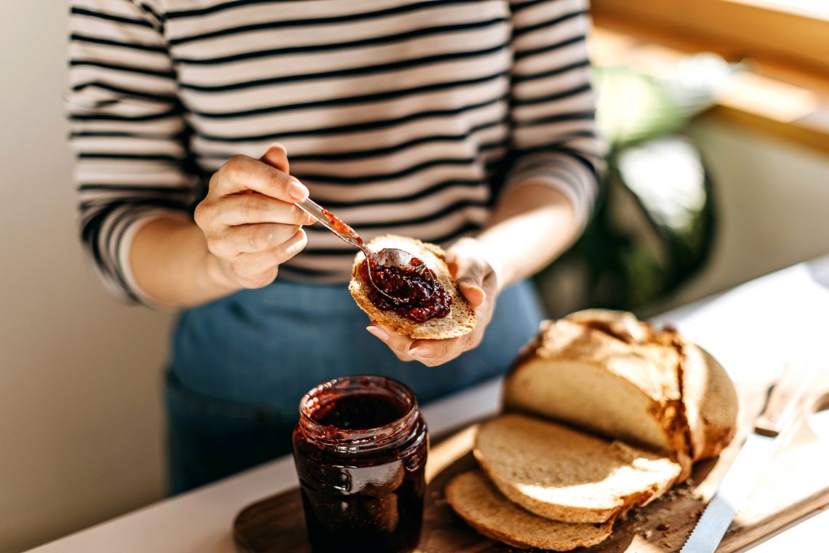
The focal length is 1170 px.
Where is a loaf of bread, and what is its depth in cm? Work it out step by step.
Position in the image: (625, 384)
Endpoints: (521, 354), (734, 415)
Apparent span = √((734 − 521)² + (415 − 354)²) = 222 px
Physical span ≈ 14.5 cm
Depth = focal length × physical span ÷ apparent span = 1170 × 14.5 ÷ 222 = 76.4 cm
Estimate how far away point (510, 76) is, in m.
0.865
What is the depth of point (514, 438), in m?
0.770
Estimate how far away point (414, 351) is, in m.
0.652
